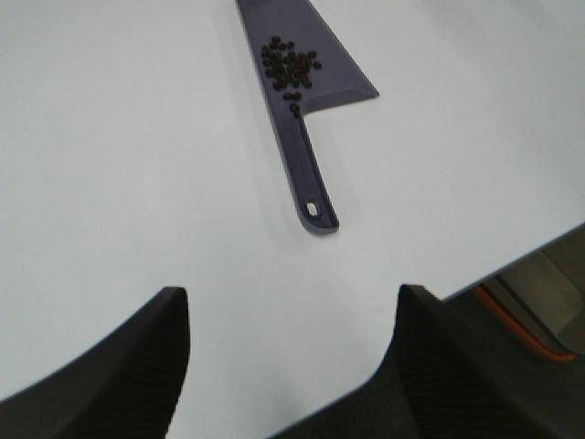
the surface at 542,265 to the dustpan handle at pixel 310,178 depth separation (cm): 58.6
the surface at 228,209 to the surface at 479,364 depth separation (cm): 32.6
farther from camera (the surface at 226,110 vs the surface at 23,15): surface at 23,15
estimated depth of the surface at 190,55 (cm): 51.0
the surface at 498,54 z distance from camera (cm): 49.8
